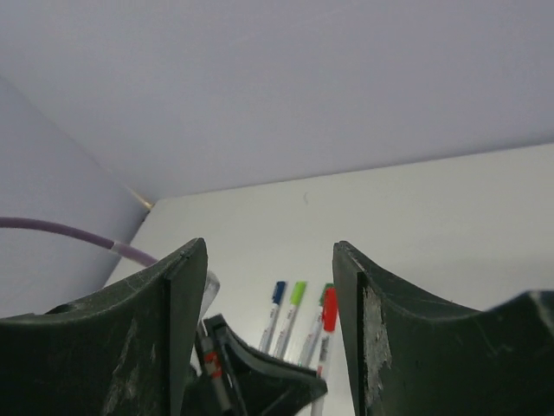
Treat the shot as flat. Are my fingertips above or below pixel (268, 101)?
The fingertips appear below pixel (268, 101) in the shot.
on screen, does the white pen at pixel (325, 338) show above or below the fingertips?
In the image, the white pen at pixel (325, 338) is below the fingertips.
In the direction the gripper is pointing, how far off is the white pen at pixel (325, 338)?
7.8 centimeters from the fingertips.
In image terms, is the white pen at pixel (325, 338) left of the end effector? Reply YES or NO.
NO
